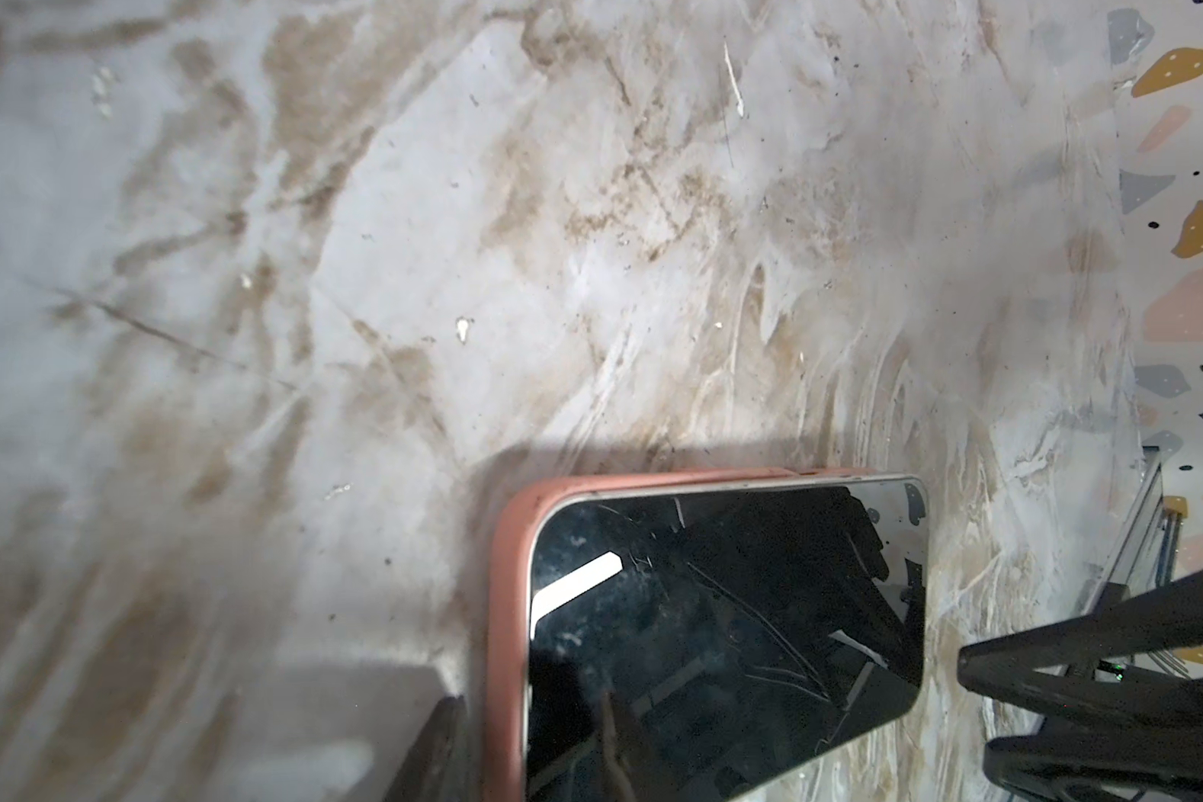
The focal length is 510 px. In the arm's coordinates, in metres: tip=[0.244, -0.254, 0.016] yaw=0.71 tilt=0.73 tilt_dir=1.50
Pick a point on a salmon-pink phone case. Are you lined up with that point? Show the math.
Salmon-pink phone case: pixel (505, 588)
Where the gripper would land if lowered straight down: (527, 734)
Error right in the image ≈ -0.004 m
Error up in the image ≈ 0.025 m
Image right, in the arm's axes = (cos(yaw), sin(yaw)) = (cos(0.71), sin(0.71)) = (0.758, 0.652)
Image up, in the arm's axes = (-sin(yaw), cos(yaw)) = (-0.652, 0.758)
Move = error right * image right + error up * image up = -0.004 * (0.758, 0.652) + 0.025 * (-0.652, 0.758) = (-0.019, 0.016) m
Goal = tip + move = (0.244, -0.254) + (-0.019, 0.016) = (0.225, -0.238) m
Length of the move = sqrt((-0.019)^2 + 0.016^2) = 0.025 m
Lined up (within 0.02 m)? 0.025 >= 0.02, so no
